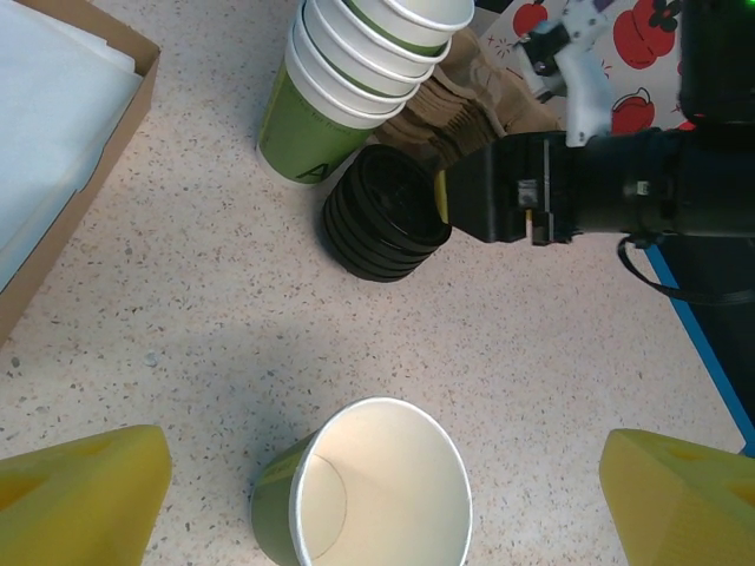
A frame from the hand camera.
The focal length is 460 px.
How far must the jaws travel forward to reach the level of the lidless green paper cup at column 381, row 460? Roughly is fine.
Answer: 11 centimeters in the pointing direction.
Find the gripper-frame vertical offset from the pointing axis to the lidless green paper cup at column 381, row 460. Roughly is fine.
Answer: You'd move 13 centimeters down.
